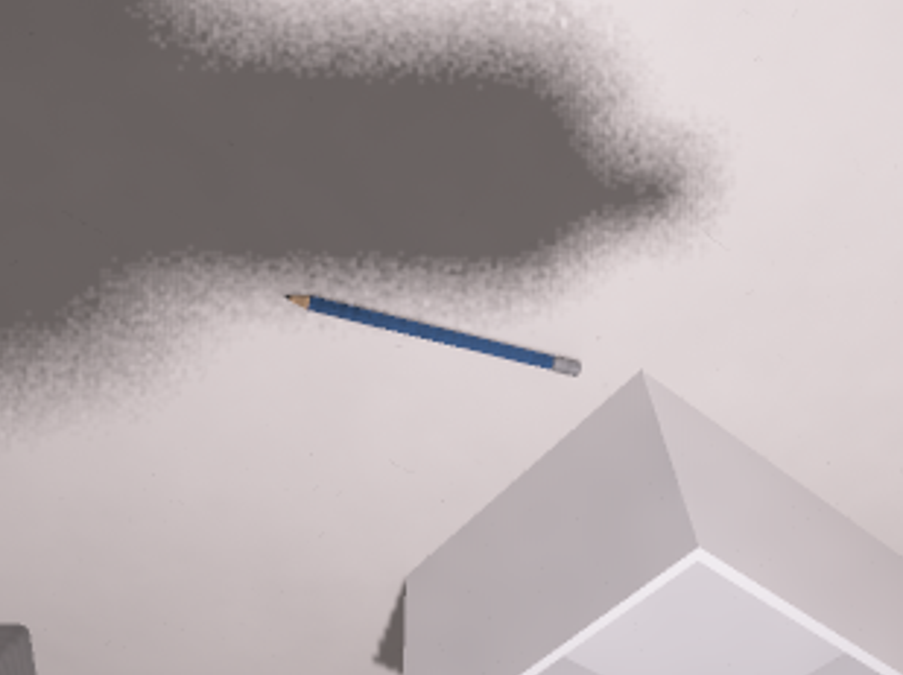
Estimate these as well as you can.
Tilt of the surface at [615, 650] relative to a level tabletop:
0 degrees
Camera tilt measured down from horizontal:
56 degrees
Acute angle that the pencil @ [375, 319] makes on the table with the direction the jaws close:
15 degrees
